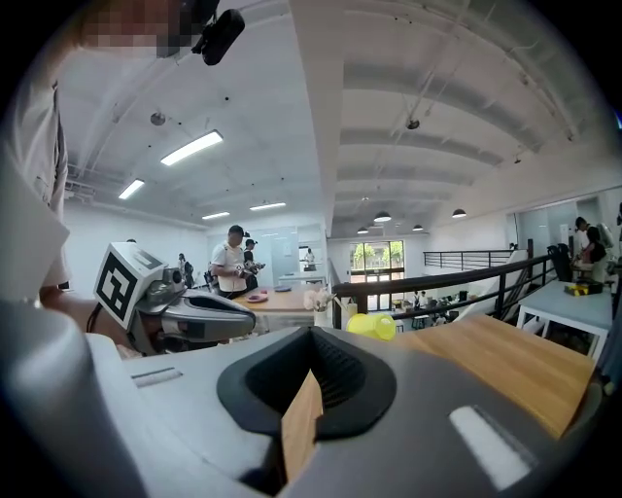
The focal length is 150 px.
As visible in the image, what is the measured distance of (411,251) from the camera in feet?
22.149

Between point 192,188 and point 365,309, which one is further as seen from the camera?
point 192,188

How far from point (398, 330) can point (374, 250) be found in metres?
3.960

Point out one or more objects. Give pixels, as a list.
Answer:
- yellow cup (373, 326)

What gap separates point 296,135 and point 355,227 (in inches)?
197.69

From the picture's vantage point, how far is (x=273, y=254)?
5558mm

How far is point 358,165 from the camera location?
387.8 centimetres

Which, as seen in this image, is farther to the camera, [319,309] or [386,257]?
[386,257]

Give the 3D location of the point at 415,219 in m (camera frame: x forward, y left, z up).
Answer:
(6.458, -5.348, 1.668)

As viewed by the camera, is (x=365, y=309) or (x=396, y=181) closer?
(x=365, y=309)

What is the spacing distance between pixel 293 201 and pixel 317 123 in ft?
15.426

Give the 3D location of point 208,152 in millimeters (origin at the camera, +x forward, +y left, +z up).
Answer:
(2719, 2467, 2418)

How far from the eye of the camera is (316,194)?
17.435 feet

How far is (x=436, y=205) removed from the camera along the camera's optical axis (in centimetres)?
560.3

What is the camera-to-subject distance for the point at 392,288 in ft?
2.720

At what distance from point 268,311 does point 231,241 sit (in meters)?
1.055

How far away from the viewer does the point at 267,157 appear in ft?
10.964

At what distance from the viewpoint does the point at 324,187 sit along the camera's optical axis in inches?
78.60
